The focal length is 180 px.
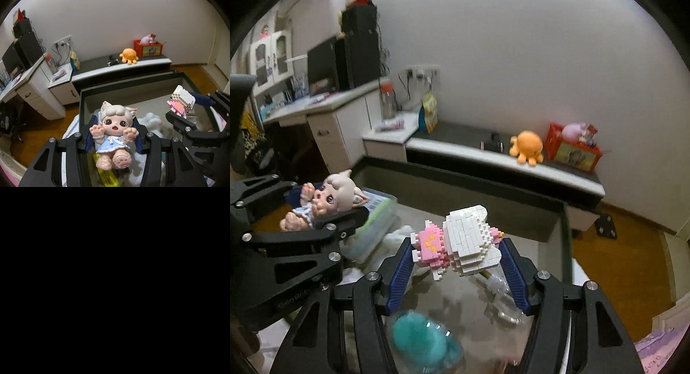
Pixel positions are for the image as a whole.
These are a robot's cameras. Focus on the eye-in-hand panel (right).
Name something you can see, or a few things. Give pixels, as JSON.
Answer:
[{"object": "clear box", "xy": [376, 222]}]

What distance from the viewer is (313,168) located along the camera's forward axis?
1.362 metres

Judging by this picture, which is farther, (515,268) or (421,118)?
(421,118)

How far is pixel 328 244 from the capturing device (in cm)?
8.2

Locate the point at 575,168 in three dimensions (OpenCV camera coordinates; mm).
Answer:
(701, -168, 860)

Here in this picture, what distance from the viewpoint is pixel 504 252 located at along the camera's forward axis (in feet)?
0.324

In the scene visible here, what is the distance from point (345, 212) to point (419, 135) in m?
0.958

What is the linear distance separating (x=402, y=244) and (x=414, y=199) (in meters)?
0.139

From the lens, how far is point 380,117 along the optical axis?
3.341 ft

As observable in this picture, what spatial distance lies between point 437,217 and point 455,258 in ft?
0.446

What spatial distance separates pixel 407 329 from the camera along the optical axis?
0.112 meters

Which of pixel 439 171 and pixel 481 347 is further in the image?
pixel 439 171

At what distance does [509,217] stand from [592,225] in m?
1.324

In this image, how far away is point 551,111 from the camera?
874mm

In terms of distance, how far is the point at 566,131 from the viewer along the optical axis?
809 millimetres

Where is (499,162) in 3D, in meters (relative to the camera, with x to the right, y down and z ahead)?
(0.206, -0.163, 0.819)

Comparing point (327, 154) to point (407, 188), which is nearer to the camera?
point (407, 188)

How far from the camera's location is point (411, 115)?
1085mm
